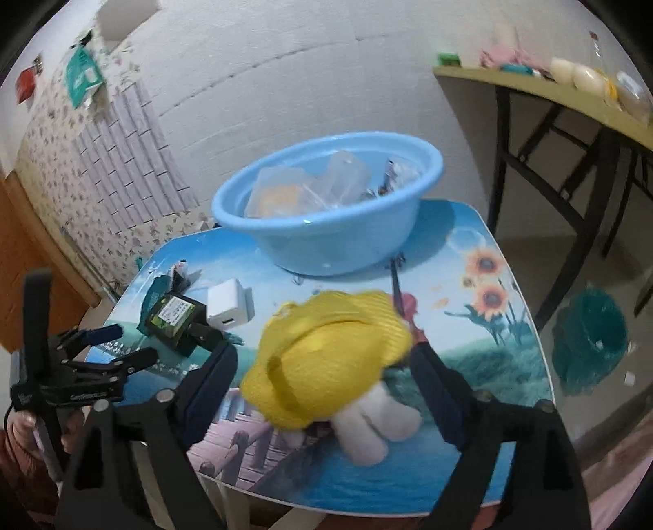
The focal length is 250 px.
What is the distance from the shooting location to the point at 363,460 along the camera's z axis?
12.5 cm

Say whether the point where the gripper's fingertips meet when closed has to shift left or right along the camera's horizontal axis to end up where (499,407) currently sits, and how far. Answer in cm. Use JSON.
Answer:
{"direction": "right", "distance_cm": 5.5}

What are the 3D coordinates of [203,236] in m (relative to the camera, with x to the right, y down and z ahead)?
(-0.220, -0.071, 0.418)

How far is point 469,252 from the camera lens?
0.238 meters

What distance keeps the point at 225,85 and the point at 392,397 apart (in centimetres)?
83.6

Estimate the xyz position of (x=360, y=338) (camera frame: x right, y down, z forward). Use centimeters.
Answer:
(2.1, 3.6, 13.5)

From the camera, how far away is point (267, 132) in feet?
2.184

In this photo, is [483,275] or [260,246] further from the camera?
[260,246]

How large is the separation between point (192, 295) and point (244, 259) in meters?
0.086

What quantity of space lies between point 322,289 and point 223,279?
13.7cm

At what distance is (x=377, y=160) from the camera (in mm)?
319

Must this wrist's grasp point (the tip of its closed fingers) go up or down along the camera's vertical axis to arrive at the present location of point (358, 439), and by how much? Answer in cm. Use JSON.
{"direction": "down", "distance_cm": 6.2}

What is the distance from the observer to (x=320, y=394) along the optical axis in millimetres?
124

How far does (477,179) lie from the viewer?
0.690 meters

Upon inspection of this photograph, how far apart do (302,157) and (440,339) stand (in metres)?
0.312

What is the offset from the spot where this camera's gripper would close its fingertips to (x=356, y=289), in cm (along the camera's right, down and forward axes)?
(3.0, -2.3, 11.1)

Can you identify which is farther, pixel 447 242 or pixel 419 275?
pixel 447 242

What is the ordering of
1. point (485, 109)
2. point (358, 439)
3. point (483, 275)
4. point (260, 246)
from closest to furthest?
1. point (358, 439)
2. point (483, 275)
3. point (260, 246)
4. point (485, 109)

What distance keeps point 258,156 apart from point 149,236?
72.9 cm

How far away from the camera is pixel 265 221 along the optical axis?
17.6cm

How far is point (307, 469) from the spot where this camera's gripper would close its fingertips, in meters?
0.094

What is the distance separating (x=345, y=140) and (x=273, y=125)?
0.445 m

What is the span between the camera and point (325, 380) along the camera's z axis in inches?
4.88

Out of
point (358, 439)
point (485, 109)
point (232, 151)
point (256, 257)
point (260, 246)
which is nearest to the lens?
point (358, 439)

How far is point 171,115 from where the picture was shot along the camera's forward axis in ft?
1.984

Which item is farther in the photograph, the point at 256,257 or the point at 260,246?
the point at 256,257

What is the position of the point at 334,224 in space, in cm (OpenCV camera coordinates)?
(0.7, -3.4, 16.5)
